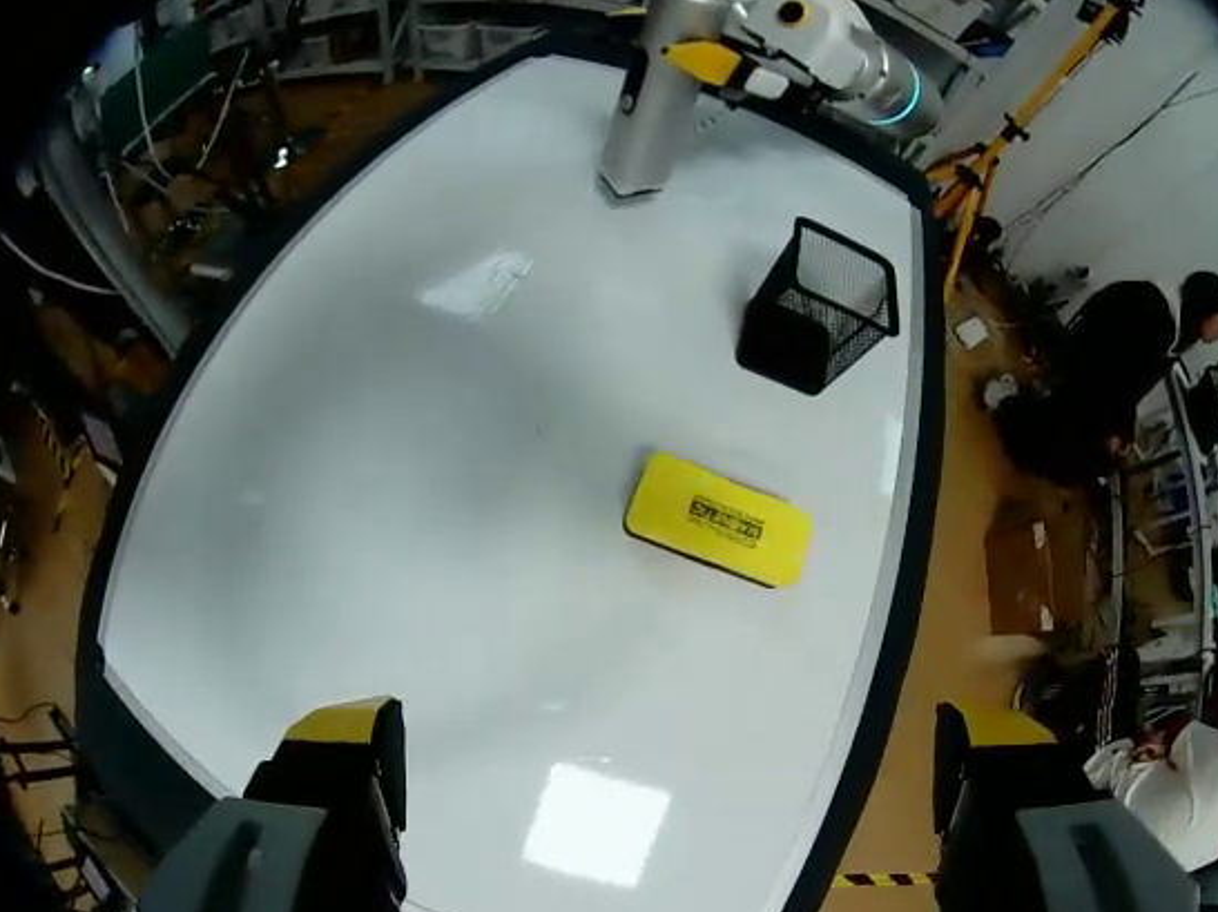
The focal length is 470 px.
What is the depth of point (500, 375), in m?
0.289
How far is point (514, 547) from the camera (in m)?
0.265
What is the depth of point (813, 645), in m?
0.292
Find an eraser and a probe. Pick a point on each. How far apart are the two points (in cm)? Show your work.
Eraser: at (719, 520), depth ~ 27.1 cm
Probe: at (648, 105), depth ~ 23.3 cm
Gap across the image ~ 28.3 cm
Depth gap = 27.1 - 23.3 = 3.8 cm
Total distance = sqrt(gap across the image**2 + depth gap**2) = sqrt(28.3**2 + 3.8**2) = 28.6 cm
